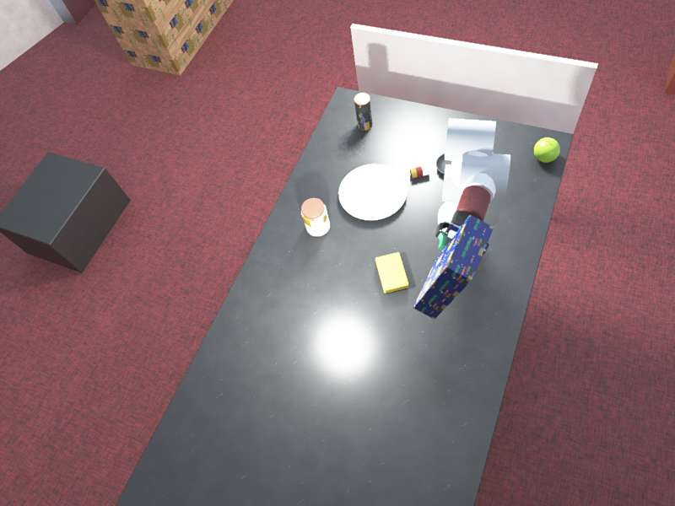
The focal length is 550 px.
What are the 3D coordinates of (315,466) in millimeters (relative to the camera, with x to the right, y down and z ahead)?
(-58, 553, 1426)

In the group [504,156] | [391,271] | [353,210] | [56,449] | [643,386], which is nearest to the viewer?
[504,156]

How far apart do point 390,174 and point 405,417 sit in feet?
2.604

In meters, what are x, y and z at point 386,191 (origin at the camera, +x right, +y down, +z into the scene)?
(0.160, -0.204, 1.815)

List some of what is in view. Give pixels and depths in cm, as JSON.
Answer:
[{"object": "sponge", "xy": [391, 273], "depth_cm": 163.6}, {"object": "jar", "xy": [315, 217], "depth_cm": 167.3}, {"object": "can", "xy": [363, 111], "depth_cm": 187.4}, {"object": "plate", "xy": [372, 191], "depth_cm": 182.1}]

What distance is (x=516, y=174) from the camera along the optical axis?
1.785 m

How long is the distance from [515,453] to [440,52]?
5.058 feet

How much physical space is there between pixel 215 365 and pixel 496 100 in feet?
4.644

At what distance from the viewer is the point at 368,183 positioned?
1840mm

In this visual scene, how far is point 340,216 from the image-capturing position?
1795mm

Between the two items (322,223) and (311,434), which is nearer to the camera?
(311,434)

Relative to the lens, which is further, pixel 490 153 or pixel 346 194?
pixel 346 194

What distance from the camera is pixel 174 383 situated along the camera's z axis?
245.1cm

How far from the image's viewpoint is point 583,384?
7.292 ft

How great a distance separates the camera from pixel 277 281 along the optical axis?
1.707 metres

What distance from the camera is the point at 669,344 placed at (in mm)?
2257

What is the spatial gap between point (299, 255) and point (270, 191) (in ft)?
4.029

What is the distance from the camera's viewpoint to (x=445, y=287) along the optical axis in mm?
1175
